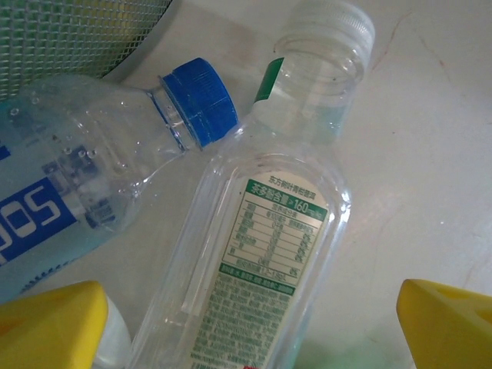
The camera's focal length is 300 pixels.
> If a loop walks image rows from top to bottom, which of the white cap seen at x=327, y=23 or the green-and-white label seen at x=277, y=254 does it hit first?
the white cap
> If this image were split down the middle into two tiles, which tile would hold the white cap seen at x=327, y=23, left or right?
right
